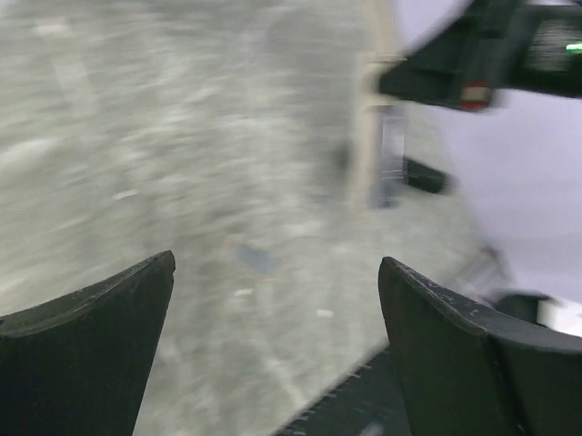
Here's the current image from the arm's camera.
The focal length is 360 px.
Point [422, 282] lies at roughly 11 cm from the camera.
The distance from the camera to point [425, 311] comes out to 10 cm.
The 3D distance between point [195, 272] and point [555, 15] comes to 34 cm.
Looking through the camera, point [79, 129] is about 31 cm away.
The distance between the lens and point [555, 15] is 23 cm.
In the real scene, point [425, 311] and point [145, 237] are separated by 27 cm, point to point.
The estimated depth of point [195, 272] from the camera is 33 cm.
When point [467, 421] and point [145, 237] are compared by distance to the camera, the closer is point [467, 421].
